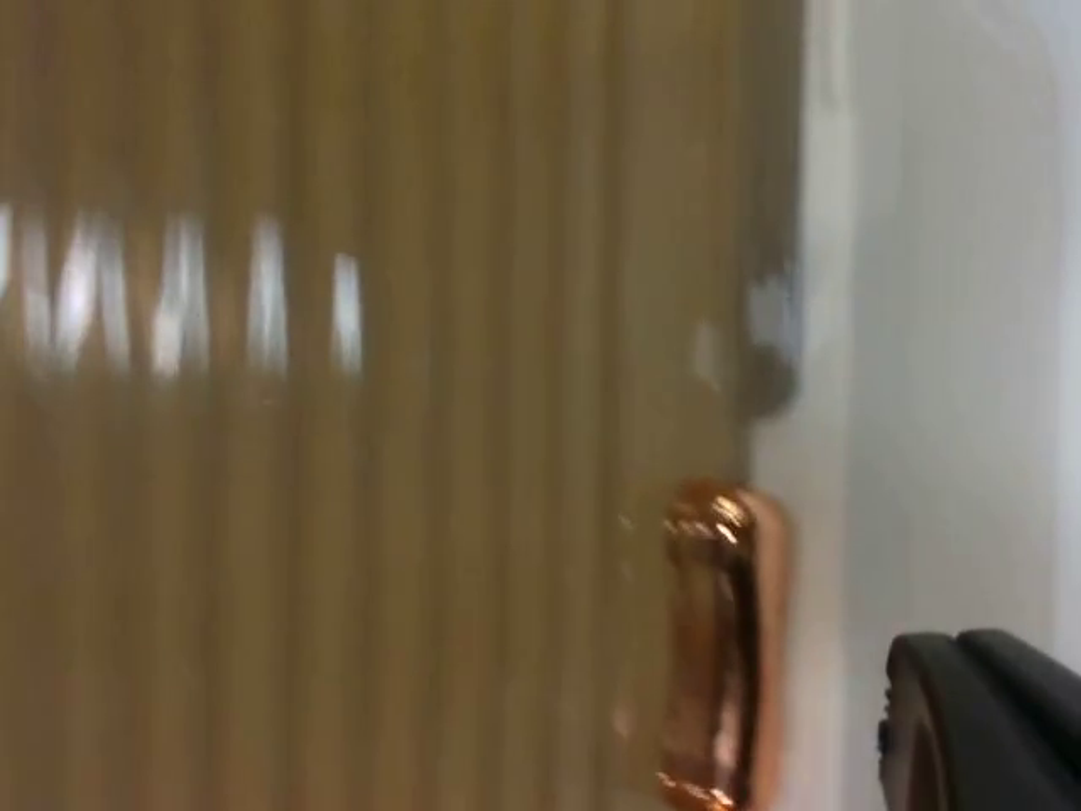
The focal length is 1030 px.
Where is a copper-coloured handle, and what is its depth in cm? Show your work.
Position in the image: (706, 744)
Edge pixels: (673, 644), (759, 647)
Apparent size = sqrt((759 - 673)**2 + (647 - 644)**2) = 86 px
Real size ~ 1.2 cm
Distance from the camera = focal length * real size / apparent size = 1030 * 1.2 / 86 = 14.4 cm
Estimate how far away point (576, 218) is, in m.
0.143
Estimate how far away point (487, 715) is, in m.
0.142
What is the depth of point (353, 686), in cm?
13.4
